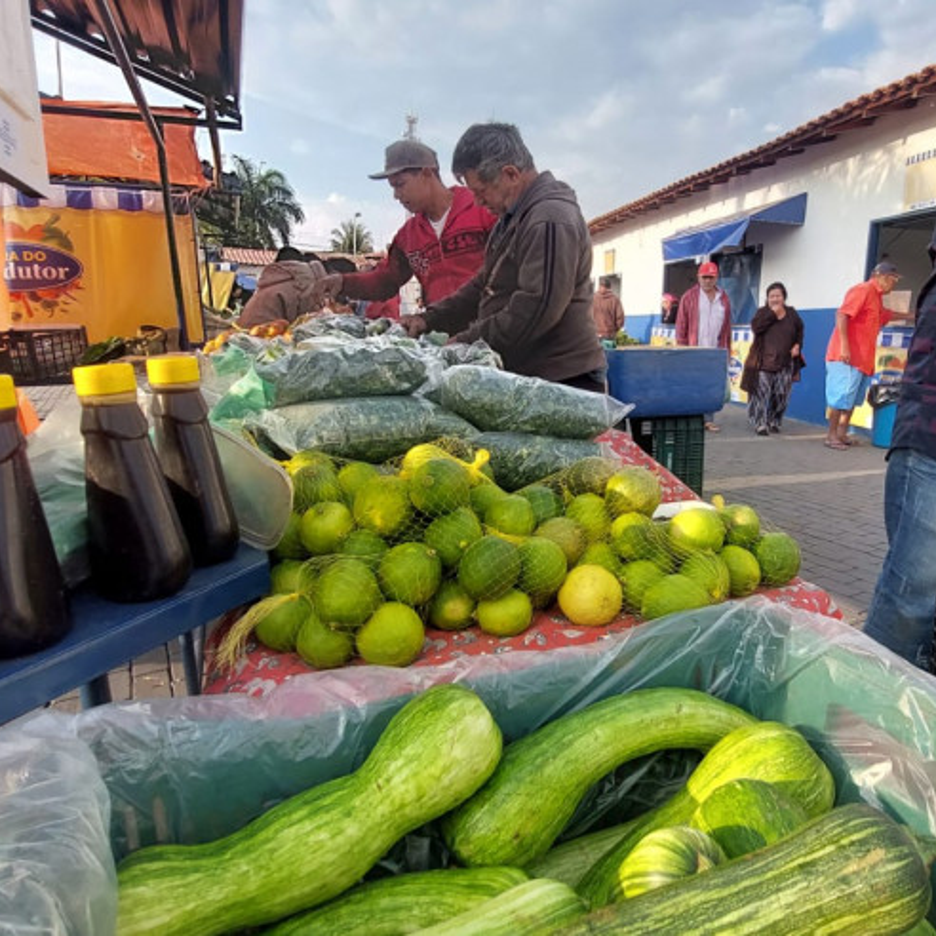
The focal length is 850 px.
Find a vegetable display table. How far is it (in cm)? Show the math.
Pixel: (482, 643)
Edges: (202, 683), (824, 592)
Size in the image = sqrt((824 - 202)^2 + (683 - 592)^2) = 629 px
True size ≈ 79.2 cm
Depth = focal length * true size / size in the image = 850 * 79.2 / 629 = 107.0 cm
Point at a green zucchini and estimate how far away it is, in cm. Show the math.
Pixel: (573, 769)
Edges: (448, 841), (710, 697)
Size in the image = sqrt((710 - 448)^2 + (841 - 697)^2) = 299 px
True size ≈ 28.3 cm
Depth = focal length * true size / size in the image = 850 * 28.3 / 299 = 80.5 cm
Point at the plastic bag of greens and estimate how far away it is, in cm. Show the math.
Pixel: (356, 427)
Edges: (246, 429), (474, 427)
Size in the image = sqrt((474 - 246)^2 + (429 - 427)^2) = 228 px
True size ≈ 39.4 cm
Depth = focal length * true size / size in the image = 850 * 39.4 / 228 = 146.9 cm
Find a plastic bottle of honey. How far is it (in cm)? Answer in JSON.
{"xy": [0, 522], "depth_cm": 73.0}
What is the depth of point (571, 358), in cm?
211.4
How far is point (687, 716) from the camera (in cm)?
84.9
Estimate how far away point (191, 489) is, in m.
0.95
